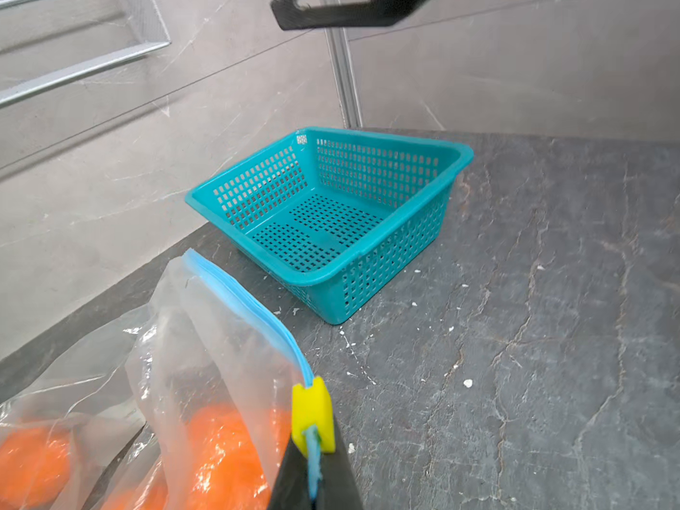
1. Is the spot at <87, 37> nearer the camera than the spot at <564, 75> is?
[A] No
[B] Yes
[B] Yes
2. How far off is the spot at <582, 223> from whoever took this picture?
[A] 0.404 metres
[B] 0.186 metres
[A] 0.404 metres
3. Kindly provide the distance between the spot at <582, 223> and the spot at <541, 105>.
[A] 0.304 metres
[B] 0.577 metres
[A] 0.304 metres
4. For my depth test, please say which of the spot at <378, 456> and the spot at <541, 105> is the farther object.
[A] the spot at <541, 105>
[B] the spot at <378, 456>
[A] the spot at <541, 105>
